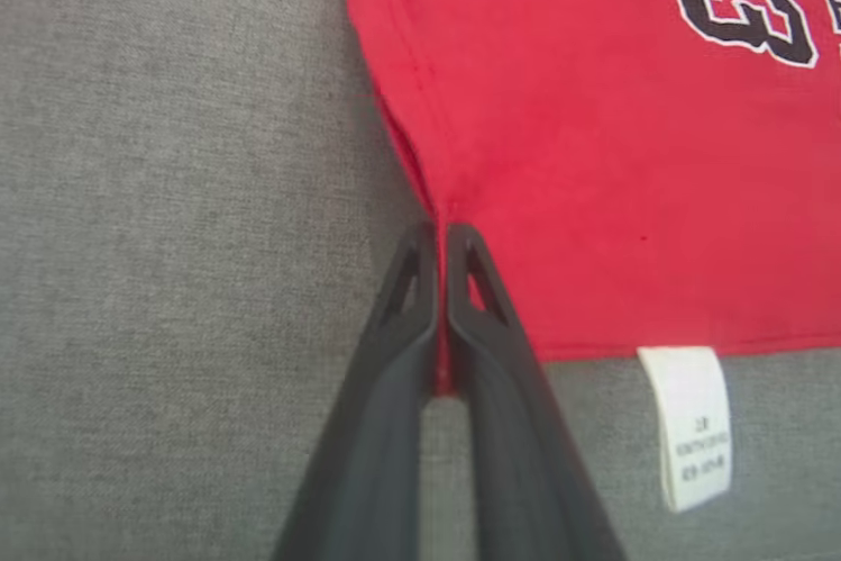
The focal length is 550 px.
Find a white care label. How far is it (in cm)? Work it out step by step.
Location: (684, 370)
Opposite edges: (677, 348), (705, 501)
Span in the image = √((705 - 677)² + (501 - 348)²) = 156 px
Actual span ≈ 4.8 cm
Depth = focal length · actual span / span in the image = 550 · 4.8 / 156 = 16.9 cm
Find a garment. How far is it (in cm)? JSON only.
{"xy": [729, 117], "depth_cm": 21.7}
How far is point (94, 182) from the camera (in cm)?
14.5
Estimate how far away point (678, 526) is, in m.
0.17
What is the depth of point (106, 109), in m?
0.15
